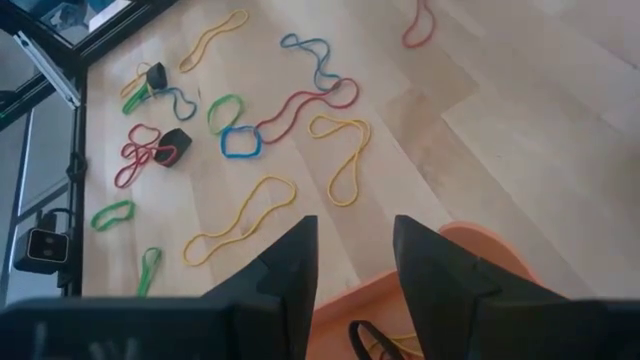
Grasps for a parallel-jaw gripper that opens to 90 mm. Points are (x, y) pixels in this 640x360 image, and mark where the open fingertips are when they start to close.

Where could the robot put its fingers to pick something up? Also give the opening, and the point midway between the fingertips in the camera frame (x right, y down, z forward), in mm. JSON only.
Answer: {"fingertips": [[166, 174], [188, 126]], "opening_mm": 72, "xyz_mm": [-190, -37, 434]}

